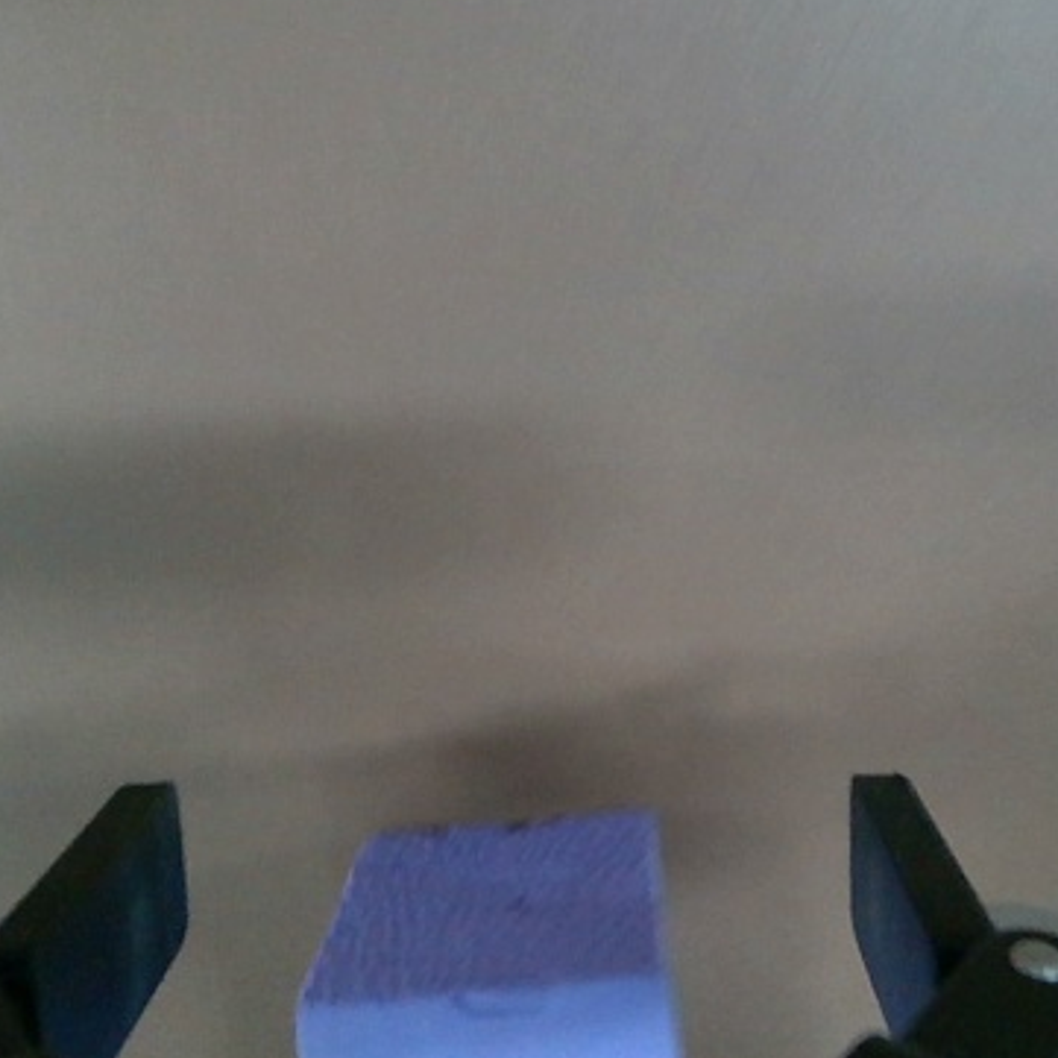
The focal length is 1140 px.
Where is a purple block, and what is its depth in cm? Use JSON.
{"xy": [496, 953], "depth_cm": 16.8}
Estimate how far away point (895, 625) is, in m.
0.22
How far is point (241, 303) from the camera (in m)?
0.20
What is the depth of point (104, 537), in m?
0.21
